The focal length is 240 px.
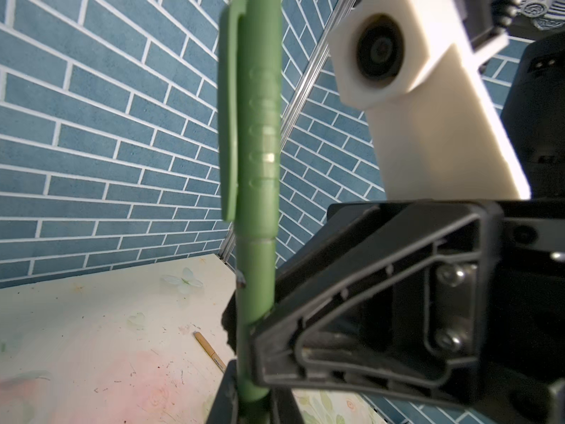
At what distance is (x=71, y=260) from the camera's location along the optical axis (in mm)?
431

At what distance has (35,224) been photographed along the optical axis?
1.159ft

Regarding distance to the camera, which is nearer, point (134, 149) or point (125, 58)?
point (125, 58)

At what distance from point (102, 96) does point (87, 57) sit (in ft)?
0.166

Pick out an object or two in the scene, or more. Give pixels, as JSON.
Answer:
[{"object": "green pen", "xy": [254, 294]}]

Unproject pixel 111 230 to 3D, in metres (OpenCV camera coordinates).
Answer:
(-0.379, 0.038, 0.477)

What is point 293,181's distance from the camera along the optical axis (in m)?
0.813

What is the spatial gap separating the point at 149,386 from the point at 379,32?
19.57 inches

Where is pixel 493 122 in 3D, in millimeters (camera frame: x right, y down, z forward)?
(69, -27, 92)

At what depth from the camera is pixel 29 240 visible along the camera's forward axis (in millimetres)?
356

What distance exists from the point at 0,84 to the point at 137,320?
0.407 meters

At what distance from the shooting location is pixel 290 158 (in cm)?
81.7

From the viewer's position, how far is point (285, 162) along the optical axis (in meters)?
0.825

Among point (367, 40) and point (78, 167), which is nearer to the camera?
point (367, 40)

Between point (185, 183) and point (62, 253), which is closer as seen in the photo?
point (62, 253)

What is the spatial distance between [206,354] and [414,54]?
1.810ft

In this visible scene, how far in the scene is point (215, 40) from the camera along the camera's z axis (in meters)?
0.472

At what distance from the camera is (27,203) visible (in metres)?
0.333
